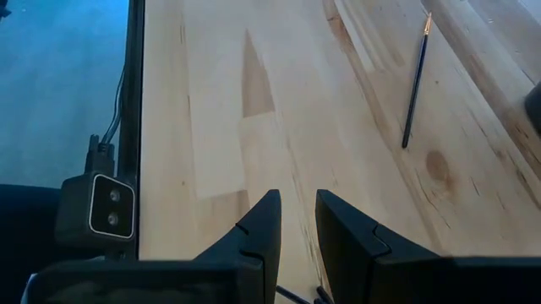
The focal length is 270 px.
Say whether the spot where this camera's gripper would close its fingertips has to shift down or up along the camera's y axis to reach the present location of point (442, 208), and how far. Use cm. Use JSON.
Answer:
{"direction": "down", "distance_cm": 2.4}

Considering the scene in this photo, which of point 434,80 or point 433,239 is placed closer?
point 433,239

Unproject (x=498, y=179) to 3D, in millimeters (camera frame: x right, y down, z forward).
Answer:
(170, 21, 207)

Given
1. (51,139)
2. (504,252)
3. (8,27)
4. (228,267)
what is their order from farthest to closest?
(8,27), (51,139), (504,252), (228,267)

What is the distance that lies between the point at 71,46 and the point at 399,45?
1978 mm

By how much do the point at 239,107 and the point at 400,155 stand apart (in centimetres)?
15.1

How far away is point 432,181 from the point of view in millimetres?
213

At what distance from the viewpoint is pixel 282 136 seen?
9.70 inches

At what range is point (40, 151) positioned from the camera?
1.313 metres

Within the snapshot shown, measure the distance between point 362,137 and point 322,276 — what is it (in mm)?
117

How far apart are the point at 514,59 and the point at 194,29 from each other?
0.329m

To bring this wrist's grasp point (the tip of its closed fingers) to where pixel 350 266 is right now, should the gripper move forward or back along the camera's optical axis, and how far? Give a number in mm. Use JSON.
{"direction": "back", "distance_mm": 40}

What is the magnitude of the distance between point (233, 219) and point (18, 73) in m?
2.070

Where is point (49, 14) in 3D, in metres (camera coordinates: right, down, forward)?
(-1.506, -0.910, 1.800)

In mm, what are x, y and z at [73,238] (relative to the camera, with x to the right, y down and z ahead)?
(-132, 57, 177)

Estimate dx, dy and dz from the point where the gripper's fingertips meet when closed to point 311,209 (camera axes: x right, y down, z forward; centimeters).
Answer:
(1.7, 2.6, 10.6)

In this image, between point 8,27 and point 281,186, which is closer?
point 281,186

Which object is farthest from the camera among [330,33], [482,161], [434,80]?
[330,33]

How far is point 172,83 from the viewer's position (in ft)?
0.952

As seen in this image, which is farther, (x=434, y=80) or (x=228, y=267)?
(x=434, y=80)

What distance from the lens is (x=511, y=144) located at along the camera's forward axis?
8.56 inches

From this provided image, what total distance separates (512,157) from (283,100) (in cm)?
19.3

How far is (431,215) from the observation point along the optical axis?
20.2cm

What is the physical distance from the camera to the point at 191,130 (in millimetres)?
261

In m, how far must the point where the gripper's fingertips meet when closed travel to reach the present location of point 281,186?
0.118

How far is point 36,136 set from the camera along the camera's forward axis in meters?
1.358

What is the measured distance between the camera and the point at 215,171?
240mm
